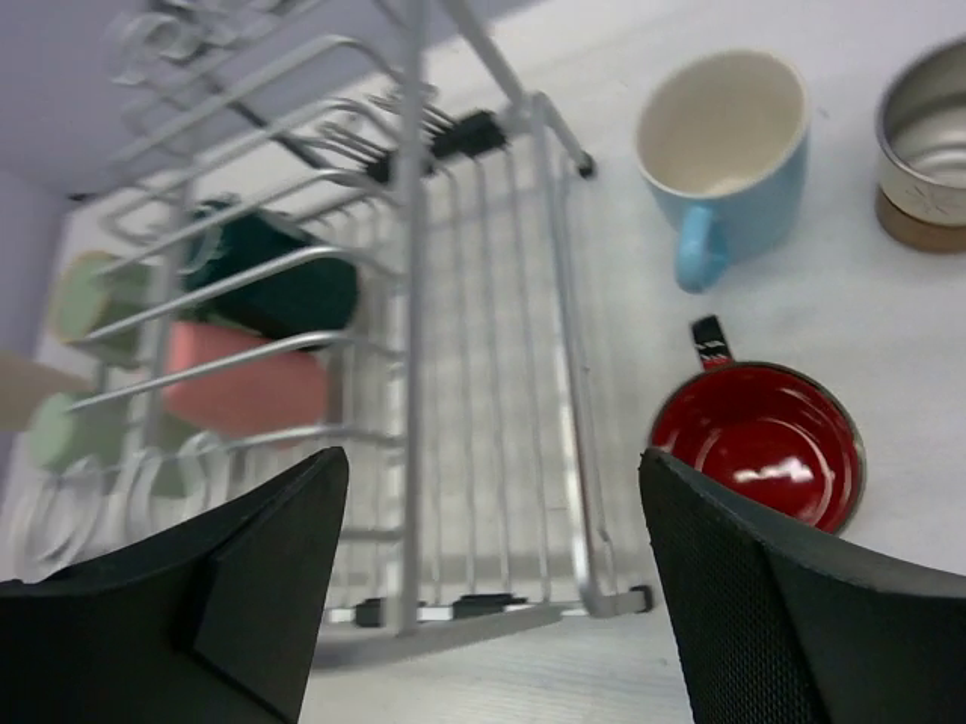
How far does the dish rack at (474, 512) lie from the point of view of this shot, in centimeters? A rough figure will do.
41
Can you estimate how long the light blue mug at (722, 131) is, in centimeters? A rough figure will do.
11
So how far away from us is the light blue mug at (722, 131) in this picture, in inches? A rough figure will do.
12
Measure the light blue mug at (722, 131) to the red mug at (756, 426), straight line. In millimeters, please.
151
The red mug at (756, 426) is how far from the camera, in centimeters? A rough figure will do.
30
